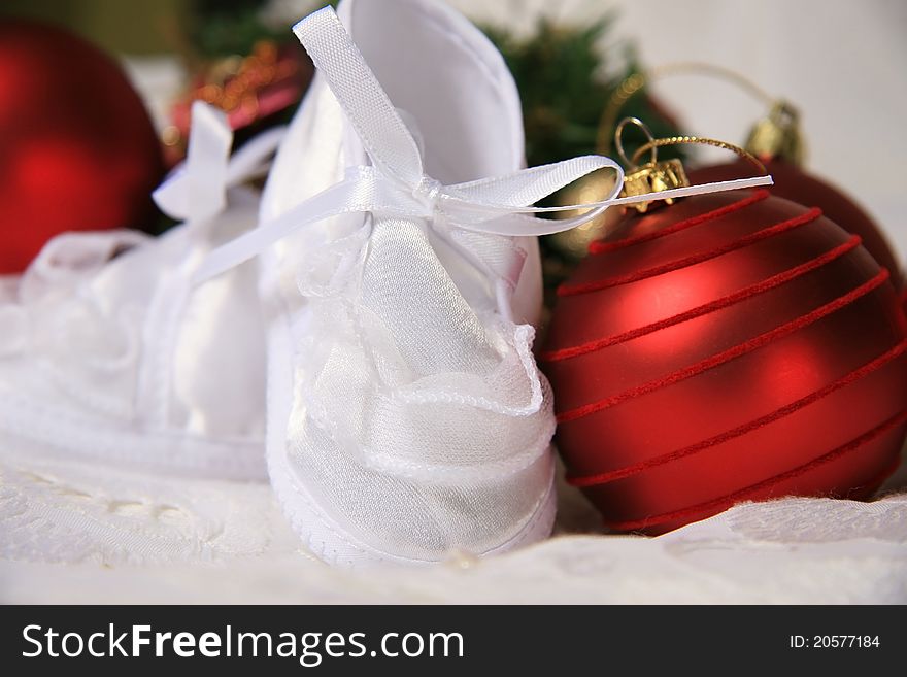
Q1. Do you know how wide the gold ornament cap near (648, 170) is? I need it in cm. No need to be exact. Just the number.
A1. 1

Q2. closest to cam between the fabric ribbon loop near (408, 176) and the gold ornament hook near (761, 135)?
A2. fabric ribbon loop

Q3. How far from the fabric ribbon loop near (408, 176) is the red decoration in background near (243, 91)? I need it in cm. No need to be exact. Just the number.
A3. 13

